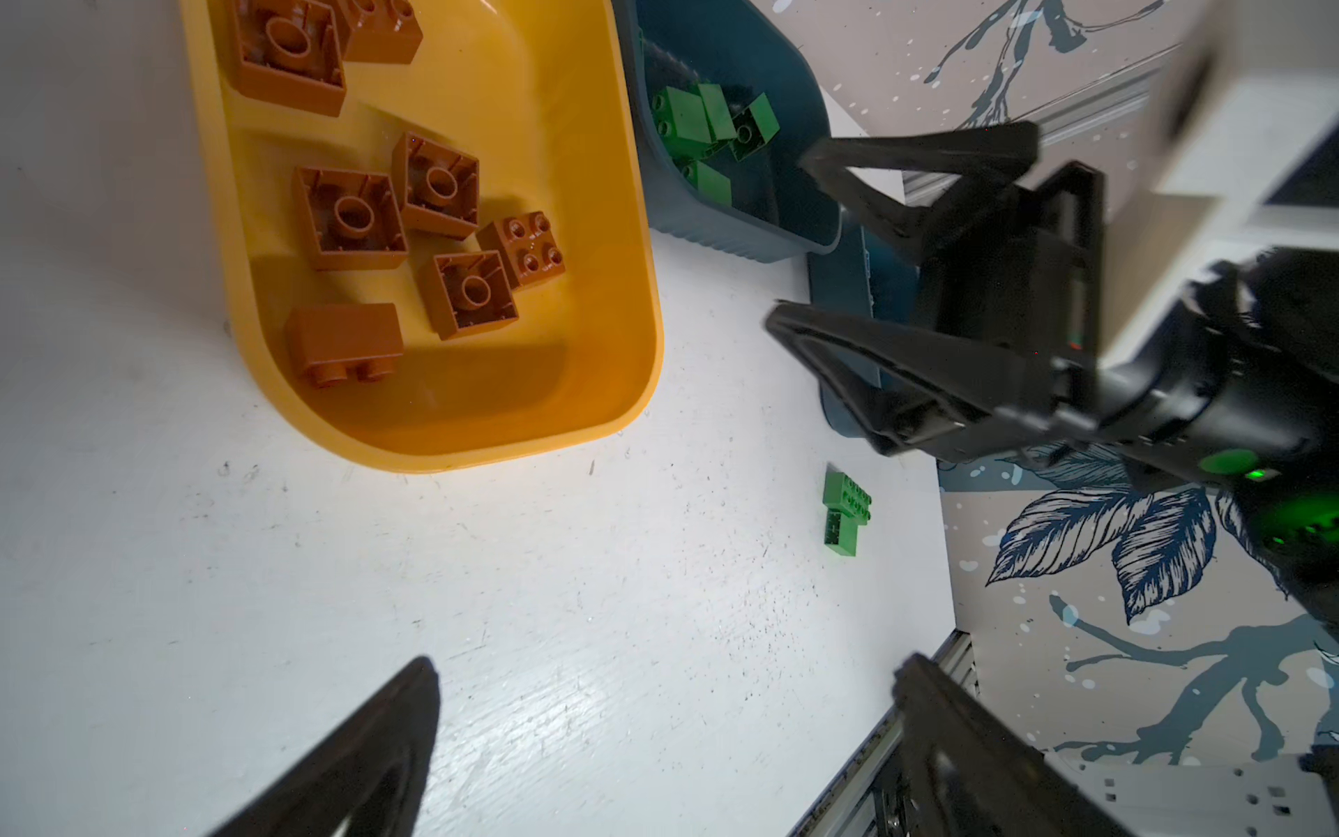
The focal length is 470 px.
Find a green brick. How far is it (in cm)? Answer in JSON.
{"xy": [844, 495], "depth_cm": 47.1}
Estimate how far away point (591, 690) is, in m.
0.263
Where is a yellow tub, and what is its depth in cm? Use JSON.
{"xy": [509, 88], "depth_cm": 26.3}
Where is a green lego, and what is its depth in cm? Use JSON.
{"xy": [755, 120], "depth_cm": 39.5}
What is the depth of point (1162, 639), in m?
0.614
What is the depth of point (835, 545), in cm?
46.9
